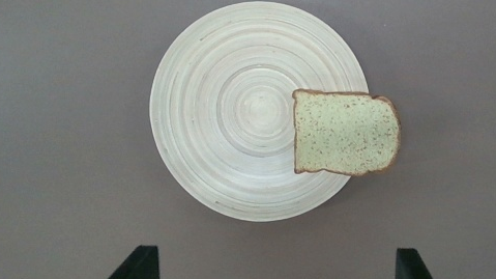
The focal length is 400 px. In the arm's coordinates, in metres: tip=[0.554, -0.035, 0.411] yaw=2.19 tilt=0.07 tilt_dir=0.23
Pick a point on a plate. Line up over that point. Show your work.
Plate: pixel (226, 79)
Going straight down, the gripper lands at: (304, 106)
Gap right in the image ≈ -0.110 m
Gap up in the image ≈ 0.035 m
Image right, in the arm's axes = (cos(yaw), sin(yaw)) = (cos(2.19), sin(2.19)) = (-0.580, 0.814)
Image up, in the arm's axes = (-sin(yaw), cos(yaw)) = (-0.814, -0.580)
Move = gap right × image right + gap up × image up = -0.110 × (-0.580, 0.814) + 0.035 × (-0.814, -0.580) = (0.035, -0.110) m
Goal = tip + move = (0.554, -0.035) + (0.035, -0.110) = (0.589, -0.145) m
Length of the move = √(0.035² + (-0.110)²) = 0.115 m
Already lined up (within 0.02 m)? 0.115 ≥ 0.02, so no
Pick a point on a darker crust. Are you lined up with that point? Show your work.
Darker crust: pixel (309, 91)
Going straight down, the gripper lands at: (304, 106)
Gap right in the image ≈ 0.006 m
Gap up in the image ≈ 0.019 m
Image right, in the arm's axes = (cos(yaw), sin(yaw)) = (cos(2.19), sin(2.19)) = (-0.580, 0.814)
Image up, in the arm's axes = (-sin(yaw), cos(yaw)) = (-0.814, -0.580)
Move = gap right × image right + gap up × image up = 0.006 × (-0.580, 0.814) + 0.019 × (-0.814, -0.580) = (-0.019, -0.006) m
Goal = tip + move = (0.554, -0.035) + (-0.019, -0.006) = (0.535, -0.041) m
Length of the move = √((-0.019)² + (-0.006)²) = 0.01992 m
Lined up (within 0.02 m)? 0.01992 < 0.02, so yes
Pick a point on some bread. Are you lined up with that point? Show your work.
Bread: pixel (346, 131)
Going straight down, the gripper lands at: (304, 106)
Gap right in the image ≈ 0.055 m
Gap up in the image ≈ -0.030 m
Image right, in the arm's axes = (cos(yaw), sin(yaw)) = (cos(2.19), sin(2.19)) = (-0.580, 0.814)
Image up, in the arm's axes = (-sin(yaw), cos(yaw)) = (-0.814, -0.580)
Move = gap right × image right + gap up × image up = 0.055 × (-0.580, 0.814) + (-0.030) × (-0.814, -0.580) = (-0.007, 0.062) m
Goal = tip + move = (0.554, -0.035) + (-0.007, 0.062) = (0.547, 0.027) m
Length of the move = √((-0.007)² + 0.062²) = 0.062 m
Lined up (within 0.02 m)? 0.062 ≥ 0.02, so no
